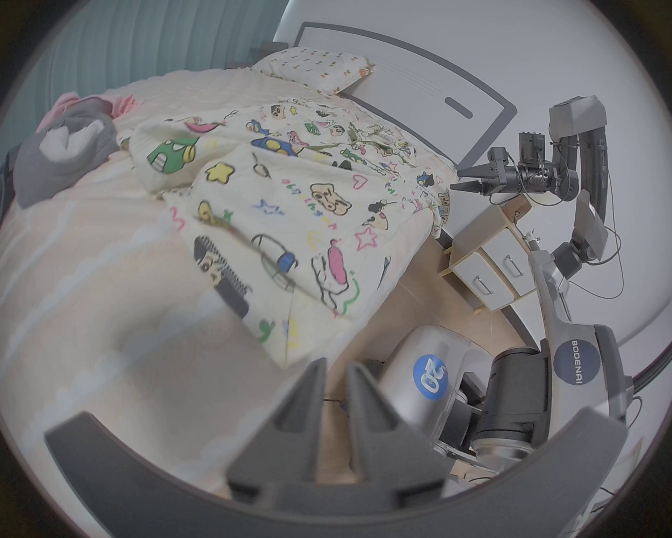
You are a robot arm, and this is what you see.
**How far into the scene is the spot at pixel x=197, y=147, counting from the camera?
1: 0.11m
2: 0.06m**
1: 0.11m

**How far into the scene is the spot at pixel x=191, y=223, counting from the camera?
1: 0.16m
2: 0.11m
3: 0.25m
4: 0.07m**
2: 0.11m

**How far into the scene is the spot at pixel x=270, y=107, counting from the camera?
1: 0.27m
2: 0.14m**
1: 0.27m

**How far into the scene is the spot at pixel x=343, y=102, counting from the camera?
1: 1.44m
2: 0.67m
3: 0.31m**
2: 0.67m

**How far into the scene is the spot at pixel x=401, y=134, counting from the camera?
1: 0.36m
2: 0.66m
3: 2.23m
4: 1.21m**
2: 0.66m

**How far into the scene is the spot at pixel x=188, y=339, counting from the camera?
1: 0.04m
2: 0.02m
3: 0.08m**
3: 0.08m

